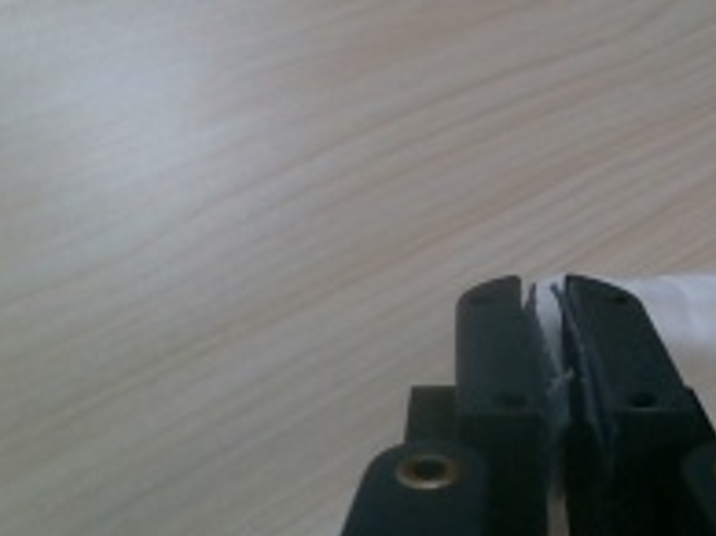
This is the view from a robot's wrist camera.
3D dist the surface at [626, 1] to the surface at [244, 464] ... 26 centimeters
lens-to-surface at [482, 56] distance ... 30 centimeters
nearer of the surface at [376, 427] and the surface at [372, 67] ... the surface at [376, 427]
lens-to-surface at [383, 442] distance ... 18 centimeters
